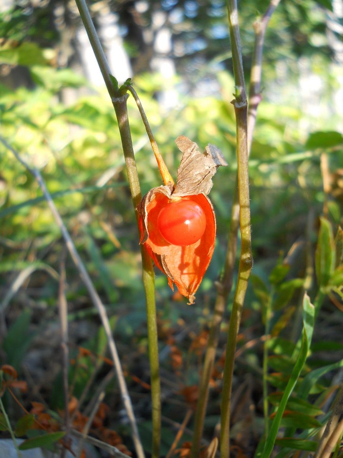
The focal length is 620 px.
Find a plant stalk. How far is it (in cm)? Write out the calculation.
Pixel: (152, 140)
Opposite edges: (130, 86), (168, 182)
Size in pixels = √((168 − 130)² + (182 − 86)²) = 103 px
Physical size ≈ 3.4 cm
Depth = focal length × physical size ÷ size in pixels = 620 × 3.4 ÷ 103 = 20.5 cm
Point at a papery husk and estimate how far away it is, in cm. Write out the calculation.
Pixel: (174, 255)
Opposite edges: (155, 188), (193, 303)
Size in pixels = √((193 − 155)² + (303 − 188)²) = 121 px
Physical size ≈ 4.0 cm
Depth = focal length × physical size ÷ size in pixels = 620 × 4.0 ÷ 121 = 20.5 cm
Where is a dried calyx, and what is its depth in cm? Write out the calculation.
Pixel: (182, 219)
Opposite edges: (172, 288), (193, 143)
Size in pixels = √((193 − 172)² + (288 − 143)²) = 147 px
Physical size ≈ 4.7 cm
Depth = focal length × physical size ÷ size in pixels = 620 × 4.7 ÷ 147 = 19.8 cm
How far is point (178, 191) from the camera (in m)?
0.196
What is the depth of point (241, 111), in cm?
19.5
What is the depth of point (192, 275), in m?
0.206
